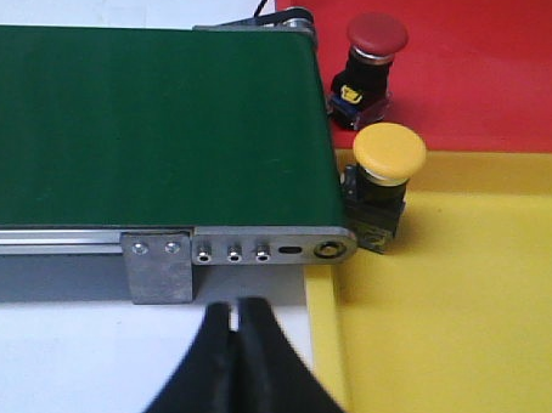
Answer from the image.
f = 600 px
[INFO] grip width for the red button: 0.037 meters
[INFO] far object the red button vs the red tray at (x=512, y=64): the red tray
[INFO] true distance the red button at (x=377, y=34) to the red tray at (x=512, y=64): 0.176 meters
